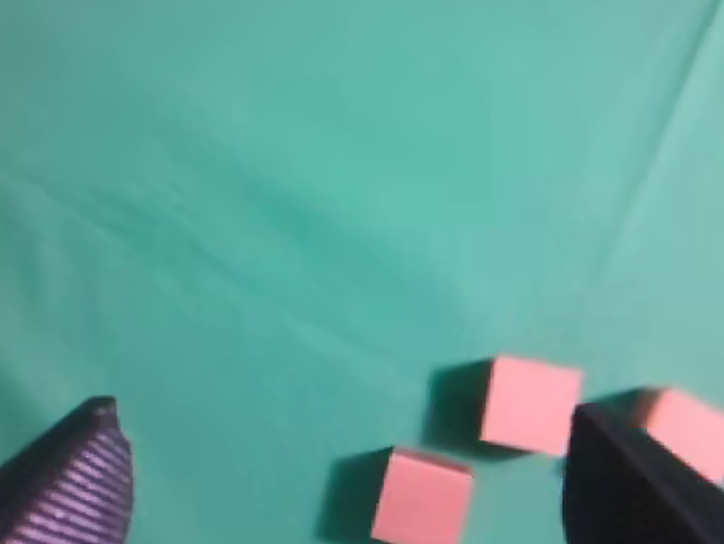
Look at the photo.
Prompt: Depth to the spot at pixel (483, 540), please. In mm, please. Format: JSON
Response: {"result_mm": 292}

Prompt: I want to know how far the spot at pixel (325, 525) is from the camera. In mm, please. Format: JSON
Response: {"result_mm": 297}

Prompt: If I'm looking through this camera, how far away is the spot at pixel (588, 105) (mm)? Format: JSON
Response: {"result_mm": 293}

Prompt: Guess how far the spot at pixel (626, 57) is from the lens. In mm, please. Format: JSON
Response: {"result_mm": 292}

